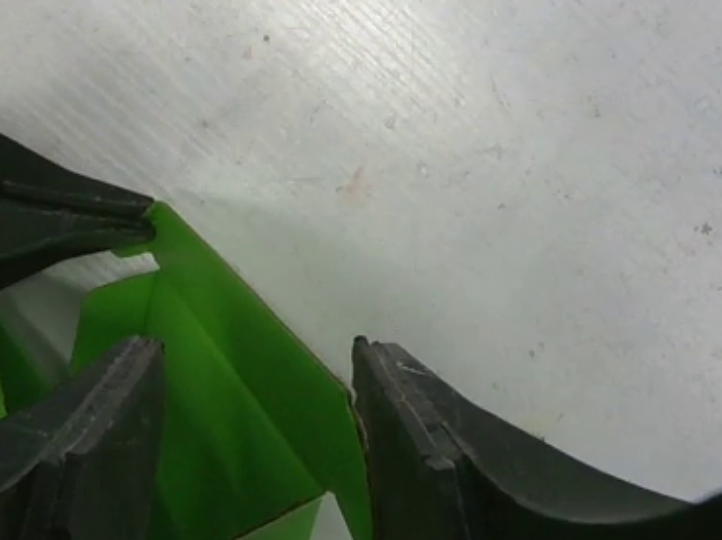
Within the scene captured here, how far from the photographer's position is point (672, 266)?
253mm

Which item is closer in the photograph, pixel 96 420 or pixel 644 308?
pixel 96 420

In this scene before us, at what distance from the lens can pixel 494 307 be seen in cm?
25.3

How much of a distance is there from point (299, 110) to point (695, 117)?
12.1 centimetres

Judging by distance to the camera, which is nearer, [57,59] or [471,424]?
[471,424]

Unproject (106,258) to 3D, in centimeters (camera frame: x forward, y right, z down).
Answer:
(24.6, -8.4, -0.4)

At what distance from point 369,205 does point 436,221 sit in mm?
21

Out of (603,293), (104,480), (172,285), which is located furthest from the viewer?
(603,293)

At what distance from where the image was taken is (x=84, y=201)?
0.678 feet

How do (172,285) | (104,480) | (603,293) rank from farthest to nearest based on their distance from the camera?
(603,293) → (172,285) → (104,480)

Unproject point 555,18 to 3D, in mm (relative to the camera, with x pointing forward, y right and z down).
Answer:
(241, 59, -78)

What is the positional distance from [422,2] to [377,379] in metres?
0.160

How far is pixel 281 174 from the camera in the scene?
0.802ft

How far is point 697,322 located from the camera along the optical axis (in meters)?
0.256

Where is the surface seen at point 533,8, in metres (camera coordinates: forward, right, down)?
(0.240, 0.053, -0.081)

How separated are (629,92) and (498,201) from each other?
0.169ft

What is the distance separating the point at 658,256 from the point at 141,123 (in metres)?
0.169

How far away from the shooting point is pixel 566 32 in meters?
0.241

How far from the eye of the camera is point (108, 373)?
10.8cm

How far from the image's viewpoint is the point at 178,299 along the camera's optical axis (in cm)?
22.5

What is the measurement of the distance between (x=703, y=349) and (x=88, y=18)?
0.728ft

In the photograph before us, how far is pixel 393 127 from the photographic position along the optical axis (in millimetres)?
244
